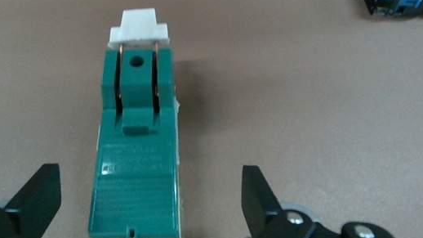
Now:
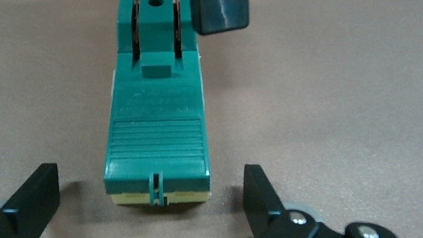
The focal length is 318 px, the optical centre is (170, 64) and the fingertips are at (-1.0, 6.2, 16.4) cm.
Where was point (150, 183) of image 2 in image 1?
[127, 237]
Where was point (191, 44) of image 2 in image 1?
[168, 101]
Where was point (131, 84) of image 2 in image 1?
[113, 141]
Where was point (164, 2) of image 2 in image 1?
[144, 62]
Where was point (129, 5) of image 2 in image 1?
[113, 65]
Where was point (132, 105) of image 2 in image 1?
[114, 162]
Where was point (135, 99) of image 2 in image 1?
[116, 156]
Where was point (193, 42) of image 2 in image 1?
[170, 99]
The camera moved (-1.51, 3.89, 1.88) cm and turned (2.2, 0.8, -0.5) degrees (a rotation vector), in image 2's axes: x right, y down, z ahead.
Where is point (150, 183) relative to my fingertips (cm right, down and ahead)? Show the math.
Match in image 1: (127, 237)
Lens distortion: small
Without the rotation = (127, 237) rotated by (-2.2, -0.8, 0.5) degrees = (120, 253)
Parallax in y = 253 - 183 = 70 px
Pixels from centre = 253 - 64 = 189 px
Depth = (focal length · move down - pixels from centre · move ahead) / parallax = (318 · 3.89 - 189 · 1.88) / 70 = (1237.02 - 355.32) / 70 = 881.7 / 70 = 12.6 cm
Right of the camera = (x - centre x) · depth / focal length = (150 - 170) · 12.6 / 318 = -0.8 cm
Down from the camera = (y - centre y) · depth / focal length = (183 - 64) · 12.6 / 318 = 4.7 cm
Offset = (right, down, depth) - fingertips = (-0.8, 4.7, 12.6) - (-1.0, 6.2, 16.4) = (0.2, -1.5, -3.8) cm
Between the fingers? maybe
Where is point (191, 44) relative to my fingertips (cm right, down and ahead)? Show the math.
Match in image 1: (168, 101)
Lens distortion: small
Without the rotation = (168, 101) rotated by (-2.2, -0.8, 0.5) degrees = (163, 113)
Parallax in y = 113 - 44 = 69 px
Pixels from centre = 113 - 64 = 49 px
Depth = (focal length · move down - pixels from centre · move ahead) / parallax = (318 · 3.89 - 49 · 1.88) / 69 = (1237.02 - 92.12) / 69 = 1144.9 / 69 = 16.6 cm
Right of the camera = (x - centre x) · depth / focal length = (191 - 170) · 16.6 / 318 = 1.1 cm
Down from the camera = (y - centre y) · depth / focal length = (44 - 64) · 16.6 / 318 = -1.0 cm
Offset = (right, down, depth) - fingertips = (1.1, -1.0, 16.6) - (-1.0, 6.2, 16.4) = (2.1, -7.2, 0.2) cm
Between the fingers? no
